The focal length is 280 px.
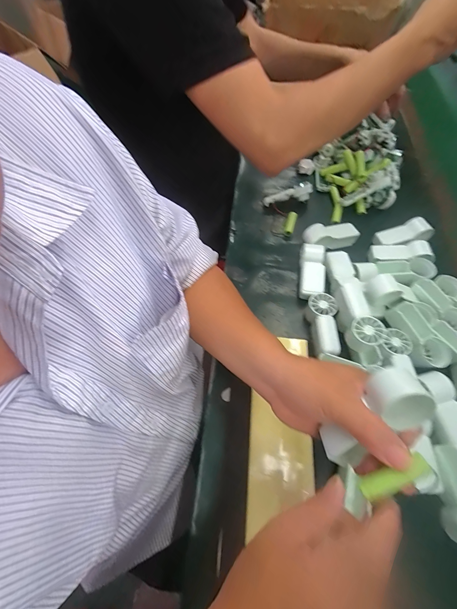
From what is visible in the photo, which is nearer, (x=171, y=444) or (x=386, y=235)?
(x=171, y=444)

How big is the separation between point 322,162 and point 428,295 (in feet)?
1.14

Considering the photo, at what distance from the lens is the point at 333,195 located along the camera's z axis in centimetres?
54.7

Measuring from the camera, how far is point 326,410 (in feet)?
0.72

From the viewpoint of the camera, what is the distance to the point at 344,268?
1.434 feet

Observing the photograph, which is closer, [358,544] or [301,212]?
[358,544]

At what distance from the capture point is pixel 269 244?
1.641ft

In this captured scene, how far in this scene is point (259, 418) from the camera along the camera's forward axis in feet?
1.13

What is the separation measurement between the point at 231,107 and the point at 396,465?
41.3 cm

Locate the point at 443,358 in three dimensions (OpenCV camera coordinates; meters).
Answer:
(0.296, 0.074, 0.381)

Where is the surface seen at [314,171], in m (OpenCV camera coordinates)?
(0.180, -0.278, 0.577)

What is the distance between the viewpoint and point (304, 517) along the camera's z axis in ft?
0.63

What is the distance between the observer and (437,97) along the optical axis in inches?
33.87

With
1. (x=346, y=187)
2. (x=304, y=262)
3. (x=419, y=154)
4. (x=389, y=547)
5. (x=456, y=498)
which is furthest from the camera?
(x=419, y=154)

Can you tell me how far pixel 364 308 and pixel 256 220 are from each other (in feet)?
0.88

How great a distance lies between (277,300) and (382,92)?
49.9cm

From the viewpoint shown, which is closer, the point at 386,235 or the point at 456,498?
the point at 456,498

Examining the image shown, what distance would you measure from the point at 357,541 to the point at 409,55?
67.2cm

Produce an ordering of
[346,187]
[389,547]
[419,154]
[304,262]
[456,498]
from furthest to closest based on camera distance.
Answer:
[419,154]
[346,187]
[304,262]
[456,498]
[389,547]

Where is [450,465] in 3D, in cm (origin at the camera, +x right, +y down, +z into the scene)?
(24.4, 17.6, 30.3)

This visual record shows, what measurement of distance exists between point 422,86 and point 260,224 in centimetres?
80.4

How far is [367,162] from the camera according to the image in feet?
1.74

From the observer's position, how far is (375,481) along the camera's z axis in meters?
0.20
